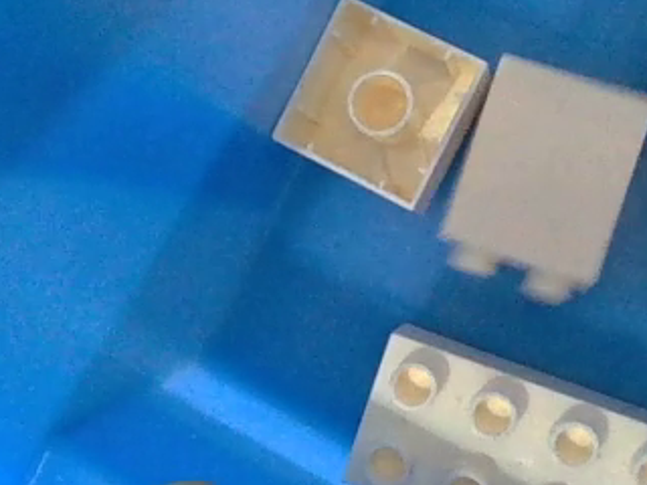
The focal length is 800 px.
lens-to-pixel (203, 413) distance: 6.9 inches.
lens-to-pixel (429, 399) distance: 5.9 inches.
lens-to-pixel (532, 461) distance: 5.8 inches.
